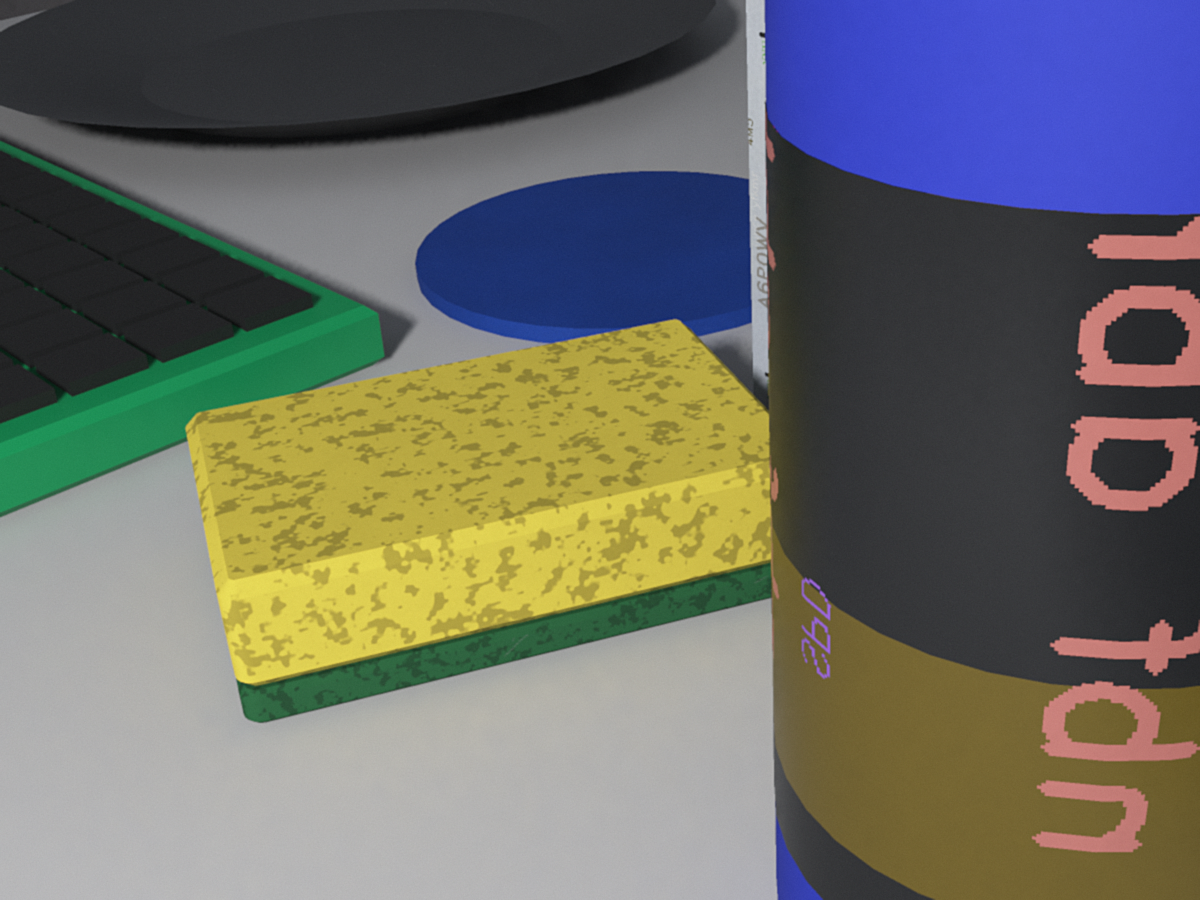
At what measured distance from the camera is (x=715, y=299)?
0.335 m

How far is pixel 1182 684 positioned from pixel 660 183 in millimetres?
290

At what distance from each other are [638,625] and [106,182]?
0.928 feet

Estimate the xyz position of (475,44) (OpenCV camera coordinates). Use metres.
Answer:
(-0.045, -0.145, 0.548)

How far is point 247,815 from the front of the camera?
8.06 inches

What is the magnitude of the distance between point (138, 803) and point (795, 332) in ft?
0.400

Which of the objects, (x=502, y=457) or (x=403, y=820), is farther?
(x=502, y=457)

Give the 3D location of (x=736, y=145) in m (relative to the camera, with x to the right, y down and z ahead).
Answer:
(0.039, -0.088, 0.440)

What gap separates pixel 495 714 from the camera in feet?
0.722

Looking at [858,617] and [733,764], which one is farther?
[733,764]

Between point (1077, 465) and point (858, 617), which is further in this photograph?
point (858, 617)

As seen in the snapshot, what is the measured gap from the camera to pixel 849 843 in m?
0.156

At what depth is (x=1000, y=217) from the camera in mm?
115

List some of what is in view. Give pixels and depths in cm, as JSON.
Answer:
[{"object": "coaster", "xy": [596, 256], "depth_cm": 36.1}]

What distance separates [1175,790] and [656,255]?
0.239 metres

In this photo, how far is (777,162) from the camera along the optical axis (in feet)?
0.442

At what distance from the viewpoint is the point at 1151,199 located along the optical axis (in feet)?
0.361

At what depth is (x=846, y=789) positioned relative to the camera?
0.153 meters
